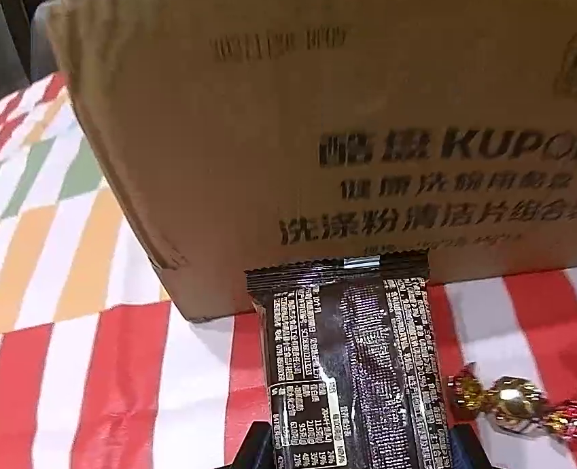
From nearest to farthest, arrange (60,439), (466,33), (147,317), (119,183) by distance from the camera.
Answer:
(466,33) → (119,183) → (60,439) → (147,317)

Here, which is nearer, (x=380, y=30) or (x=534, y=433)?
(x=380, y=30)

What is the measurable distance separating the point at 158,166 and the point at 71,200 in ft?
0.699

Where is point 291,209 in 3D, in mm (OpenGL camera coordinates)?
(1, 8, -131)

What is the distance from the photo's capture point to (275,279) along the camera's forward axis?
0.134 metres

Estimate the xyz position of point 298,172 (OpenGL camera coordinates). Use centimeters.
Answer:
(0.2, 1.8, -11.8)

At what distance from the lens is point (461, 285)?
189mm

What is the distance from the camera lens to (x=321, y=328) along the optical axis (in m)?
0.120

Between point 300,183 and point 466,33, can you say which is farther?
point 300,183

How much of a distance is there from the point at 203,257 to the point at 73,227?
164 mm

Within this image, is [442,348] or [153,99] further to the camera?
[442,348]

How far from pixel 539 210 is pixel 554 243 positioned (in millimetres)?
35

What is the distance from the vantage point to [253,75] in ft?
0.305

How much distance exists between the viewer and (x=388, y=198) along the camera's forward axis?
130mm

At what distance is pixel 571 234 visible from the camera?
0.506ft

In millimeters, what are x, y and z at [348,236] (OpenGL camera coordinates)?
(21, -1, -145)

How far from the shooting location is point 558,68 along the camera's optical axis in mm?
88

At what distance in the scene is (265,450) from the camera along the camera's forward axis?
0.313ft

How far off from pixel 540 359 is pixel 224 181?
154mm

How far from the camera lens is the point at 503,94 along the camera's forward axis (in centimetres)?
9.6

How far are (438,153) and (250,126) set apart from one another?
0.053 m

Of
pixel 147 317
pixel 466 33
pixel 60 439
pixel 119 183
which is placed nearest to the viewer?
pixel 466 33

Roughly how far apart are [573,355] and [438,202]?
0.107 metres
